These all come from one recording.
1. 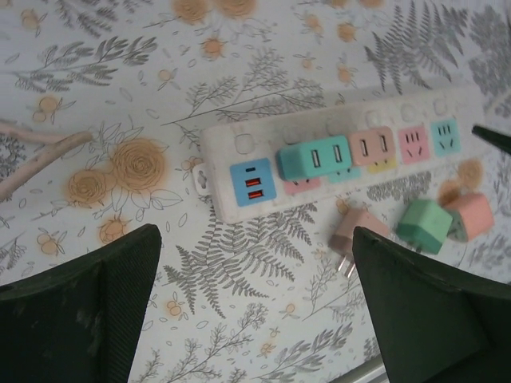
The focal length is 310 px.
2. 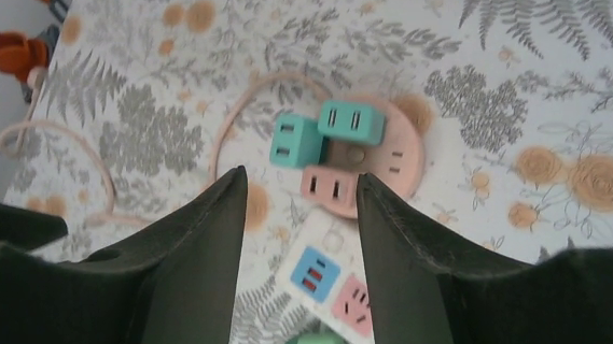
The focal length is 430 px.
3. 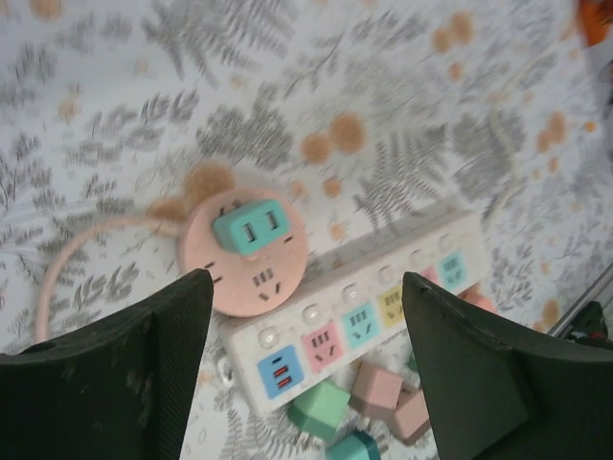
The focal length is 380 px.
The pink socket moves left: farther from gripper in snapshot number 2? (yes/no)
no

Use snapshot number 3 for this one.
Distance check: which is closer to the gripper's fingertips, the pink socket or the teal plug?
the teal plug

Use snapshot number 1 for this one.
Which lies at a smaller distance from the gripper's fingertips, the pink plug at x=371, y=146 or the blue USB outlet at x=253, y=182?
the blue USB outlet

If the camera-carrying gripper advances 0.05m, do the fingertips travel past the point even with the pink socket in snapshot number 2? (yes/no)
no

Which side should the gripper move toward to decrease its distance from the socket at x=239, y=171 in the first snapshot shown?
left

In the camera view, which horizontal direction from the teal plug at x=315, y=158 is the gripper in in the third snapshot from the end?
left

